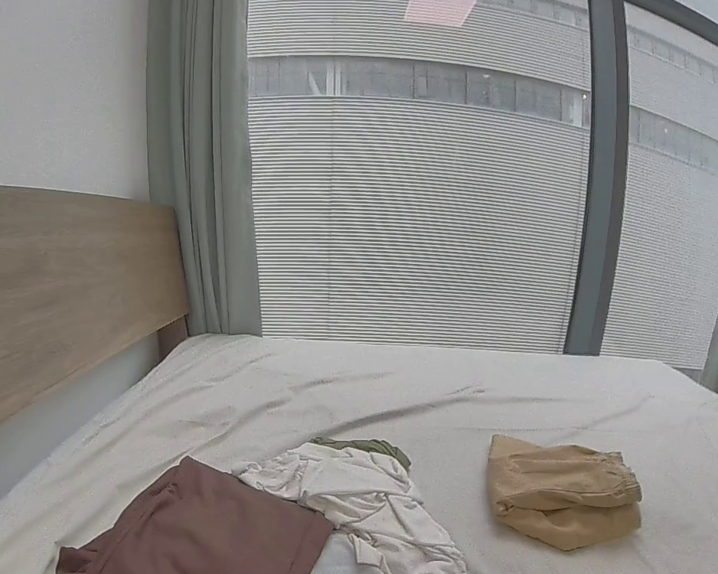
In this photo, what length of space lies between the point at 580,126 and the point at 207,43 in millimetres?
1436

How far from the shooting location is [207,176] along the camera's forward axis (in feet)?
4.314

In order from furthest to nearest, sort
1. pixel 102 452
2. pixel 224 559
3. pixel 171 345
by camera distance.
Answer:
pixel 171 345 > pixel 102 452 > pixel 224 559

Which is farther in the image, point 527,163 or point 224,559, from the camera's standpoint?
point 527,163

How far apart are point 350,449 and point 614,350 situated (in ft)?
4.814

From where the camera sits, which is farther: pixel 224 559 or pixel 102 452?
pixel 102 452

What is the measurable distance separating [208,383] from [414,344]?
2.953 feet

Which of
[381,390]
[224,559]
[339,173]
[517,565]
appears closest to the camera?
[224,559]

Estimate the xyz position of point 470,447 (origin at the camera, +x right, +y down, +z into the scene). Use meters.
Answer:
(0.218, 0.294, 0.699)

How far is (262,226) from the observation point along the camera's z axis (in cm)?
151.6

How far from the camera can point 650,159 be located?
1.468 metres

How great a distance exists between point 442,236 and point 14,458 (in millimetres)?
1488

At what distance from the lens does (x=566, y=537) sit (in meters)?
0.434

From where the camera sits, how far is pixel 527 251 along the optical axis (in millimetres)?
1602

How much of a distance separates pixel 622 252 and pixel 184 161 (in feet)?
5.537

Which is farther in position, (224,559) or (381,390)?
(381,390)

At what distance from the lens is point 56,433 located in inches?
24.15

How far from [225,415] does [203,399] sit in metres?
0.111

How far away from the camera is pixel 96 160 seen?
95.2 cm

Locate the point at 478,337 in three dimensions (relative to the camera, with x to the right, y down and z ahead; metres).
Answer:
(0.495, 0.195, 1.609)

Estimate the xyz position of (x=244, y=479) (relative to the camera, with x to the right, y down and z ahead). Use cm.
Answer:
(-15.8, 26.0, 48.6)

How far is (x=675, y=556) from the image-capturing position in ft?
1.307

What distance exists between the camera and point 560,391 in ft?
3.411
